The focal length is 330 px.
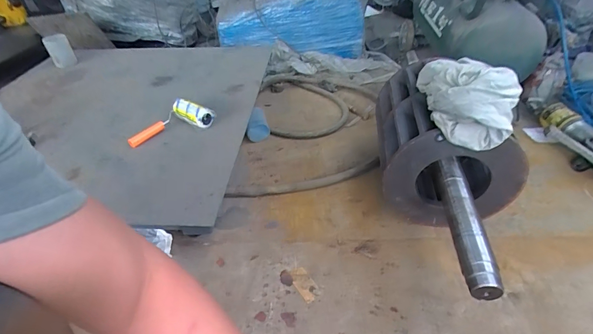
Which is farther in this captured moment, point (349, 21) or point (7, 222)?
point (349, 21)

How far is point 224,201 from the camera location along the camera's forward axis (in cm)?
96.7

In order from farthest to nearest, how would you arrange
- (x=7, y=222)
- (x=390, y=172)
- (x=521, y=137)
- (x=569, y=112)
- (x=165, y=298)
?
(x=521, y=137) > (x=569, y=112) > (x=390, y=172) > (x=165, y=298) > (x=7, y=222)

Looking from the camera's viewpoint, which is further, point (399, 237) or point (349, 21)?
point (349, 21)

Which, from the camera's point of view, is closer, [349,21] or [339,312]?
[339,312]

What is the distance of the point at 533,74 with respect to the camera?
122.1cm

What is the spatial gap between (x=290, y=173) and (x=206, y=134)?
31.1 centimetres

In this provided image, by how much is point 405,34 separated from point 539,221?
4.245 ft

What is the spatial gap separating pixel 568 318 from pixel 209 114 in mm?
1070

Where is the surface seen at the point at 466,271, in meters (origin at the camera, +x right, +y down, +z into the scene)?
(0.284, 0.173, 0.556)

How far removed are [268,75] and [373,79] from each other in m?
0.957

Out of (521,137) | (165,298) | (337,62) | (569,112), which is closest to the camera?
(165,298)

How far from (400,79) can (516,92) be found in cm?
32.5

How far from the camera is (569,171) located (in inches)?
38.95

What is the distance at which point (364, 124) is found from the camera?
4.418ft

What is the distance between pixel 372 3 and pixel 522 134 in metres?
1.567

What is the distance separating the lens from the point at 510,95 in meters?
0.623

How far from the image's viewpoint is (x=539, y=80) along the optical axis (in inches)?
48.52

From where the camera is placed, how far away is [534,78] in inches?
48.45

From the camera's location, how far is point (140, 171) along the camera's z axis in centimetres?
98.6

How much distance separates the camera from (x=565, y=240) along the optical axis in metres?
0.787

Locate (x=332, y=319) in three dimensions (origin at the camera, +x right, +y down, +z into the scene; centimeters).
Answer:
(7.2, 30.3, 66.5)

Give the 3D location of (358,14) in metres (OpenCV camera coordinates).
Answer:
(0.440, -1.073, 2.355)
